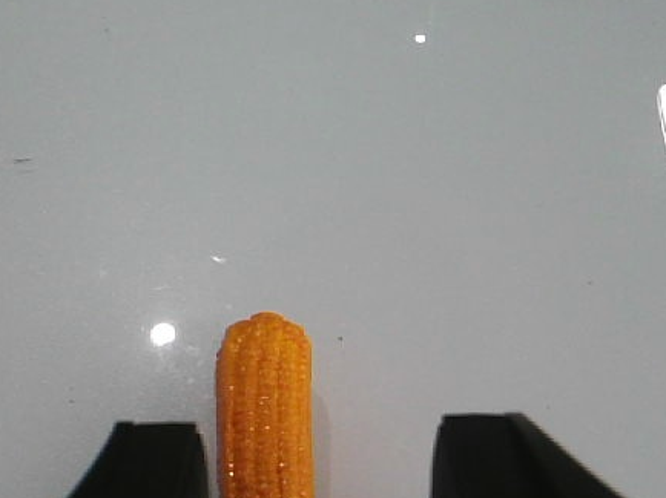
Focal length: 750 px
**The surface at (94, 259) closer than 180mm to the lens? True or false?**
False.

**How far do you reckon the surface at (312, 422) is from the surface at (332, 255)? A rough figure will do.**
104mm.

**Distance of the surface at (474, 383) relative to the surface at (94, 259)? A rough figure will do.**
222mm.

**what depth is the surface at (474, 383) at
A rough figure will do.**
388mm.

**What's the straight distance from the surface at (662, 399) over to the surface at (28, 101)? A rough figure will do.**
425mm.

